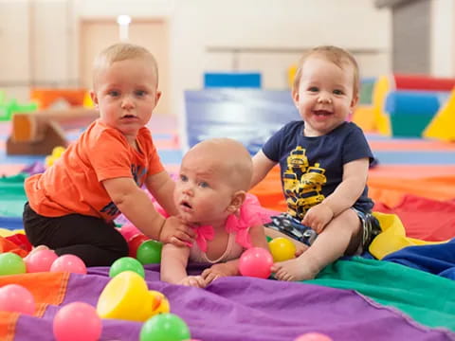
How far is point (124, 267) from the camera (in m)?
1.433
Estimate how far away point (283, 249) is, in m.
1.621
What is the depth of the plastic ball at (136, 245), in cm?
175.5
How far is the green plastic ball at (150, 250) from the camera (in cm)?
162.2
